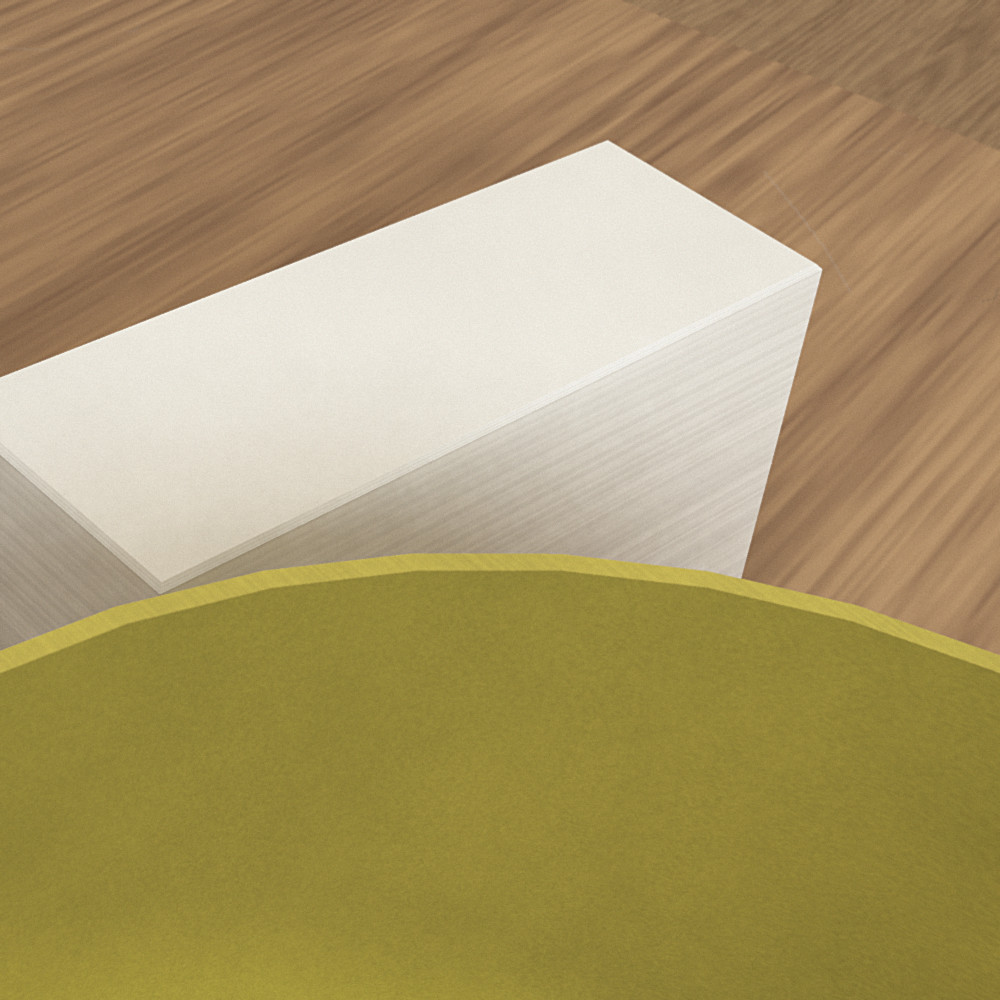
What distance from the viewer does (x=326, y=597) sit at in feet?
0.774

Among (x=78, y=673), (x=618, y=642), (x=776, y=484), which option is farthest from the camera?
(x=776, y=484)

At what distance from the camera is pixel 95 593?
0.298 m

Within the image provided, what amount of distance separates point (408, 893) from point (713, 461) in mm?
135

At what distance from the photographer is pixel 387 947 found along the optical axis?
0.277 m

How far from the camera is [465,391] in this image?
329mm

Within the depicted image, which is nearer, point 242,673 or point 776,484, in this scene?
point 242,673

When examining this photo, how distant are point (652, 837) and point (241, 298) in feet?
0.402

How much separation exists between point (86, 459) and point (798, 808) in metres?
0.115

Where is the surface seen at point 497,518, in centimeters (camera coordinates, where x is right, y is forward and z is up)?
(0.0, 33.8, -0.3)

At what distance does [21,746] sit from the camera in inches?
8.86

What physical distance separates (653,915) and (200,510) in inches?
3.36

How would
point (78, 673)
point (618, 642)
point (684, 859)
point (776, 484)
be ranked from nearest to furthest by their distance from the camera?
1. point (78, 673)
2. point (618, 642)
3. point (684, 859)
4. point (776, 484)

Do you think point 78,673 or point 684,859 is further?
point 684,859

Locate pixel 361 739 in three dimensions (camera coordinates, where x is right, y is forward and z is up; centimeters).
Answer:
(-1.7, 25.2, -2.9)

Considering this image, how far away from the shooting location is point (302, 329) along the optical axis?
1.103 feet

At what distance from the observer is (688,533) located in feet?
1.282

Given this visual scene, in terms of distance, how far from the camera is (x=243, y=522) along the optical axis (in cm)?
29.7

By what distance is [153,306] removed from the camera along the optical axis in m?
0.474

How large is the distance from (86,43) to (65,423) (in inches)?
11.23

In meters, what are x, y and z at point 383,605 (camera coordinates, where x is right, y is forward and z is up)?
(-0.013, 0.239, -0.012)

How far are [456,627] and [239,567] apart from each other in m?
0.060

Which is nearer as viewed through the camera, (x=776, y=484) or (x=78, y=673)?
(x=78, y=673)
